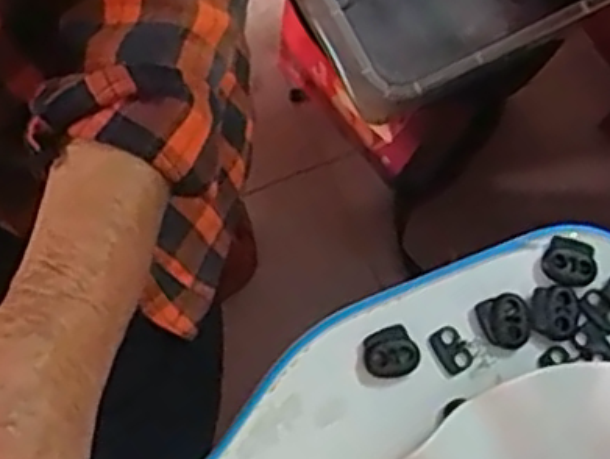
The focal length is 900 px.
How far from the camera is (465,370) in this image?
1.190 feet

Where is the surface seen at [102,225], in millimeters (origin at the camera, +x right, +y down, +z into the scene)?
(-71, -1, 310)

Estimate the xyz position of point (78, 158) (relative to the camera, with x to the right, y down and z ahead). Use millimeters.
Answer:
(-86, -27, 334)

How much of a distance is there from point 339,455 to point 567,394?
8.9 centimetres

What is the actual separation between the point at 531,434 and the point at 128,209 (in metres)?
0.17

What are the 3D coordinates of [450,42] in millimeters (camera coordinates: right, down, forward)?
(117, -151, 725)

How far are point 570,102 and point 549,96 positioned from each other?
0.081 feet

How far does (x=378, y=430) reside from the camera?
13.97 inches

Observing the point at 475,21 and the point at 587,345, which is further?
the point at 475,21

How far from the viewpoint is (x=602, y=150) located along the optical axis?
1143 millimetres

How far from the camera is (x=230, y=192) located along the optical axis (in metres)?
0.51

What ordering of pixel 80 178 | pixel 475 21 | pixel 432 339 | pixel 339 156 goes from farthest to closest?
pixel 339 156
pixel 475 21
pixel 432 339
pixel 80 178

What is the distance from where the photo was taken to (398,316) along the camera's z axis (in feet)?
1.20

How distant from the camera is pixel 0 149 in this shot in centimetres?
41.8

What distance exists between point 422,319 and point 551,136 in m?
0.85

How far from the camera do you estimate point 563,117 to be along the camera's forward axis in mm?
1127

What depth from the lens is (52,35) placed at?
407 mm

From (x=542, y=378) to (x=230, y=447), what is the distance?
0.12 metres

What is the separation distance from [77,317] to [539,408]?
0.579 feet

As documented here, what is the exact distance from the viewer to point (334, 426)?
0.35 m

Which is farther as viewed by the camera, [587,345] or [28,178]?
[28,178]

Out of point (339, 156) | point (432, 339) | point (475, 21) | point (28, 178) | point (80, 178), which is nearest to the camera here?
point (80, 178)

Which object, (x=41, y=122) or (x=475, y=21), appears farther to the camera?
(x=475, y=21)
